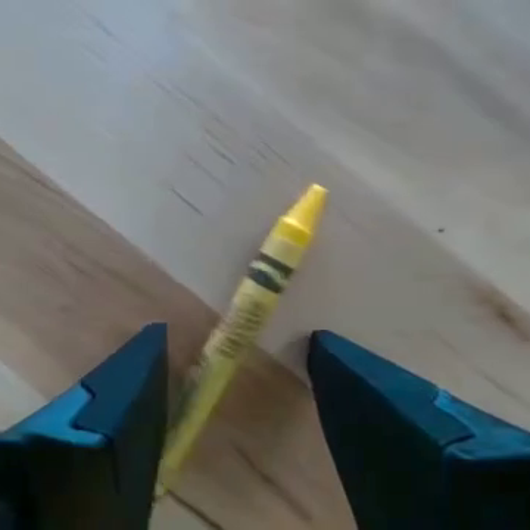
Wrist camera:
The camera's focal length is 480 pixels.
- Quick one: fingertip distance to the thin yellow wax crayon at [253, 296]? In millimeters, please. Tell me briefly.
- The thin yellow wax crayon at [253, 296] lies roughly 12 millimeters from the fingertips.
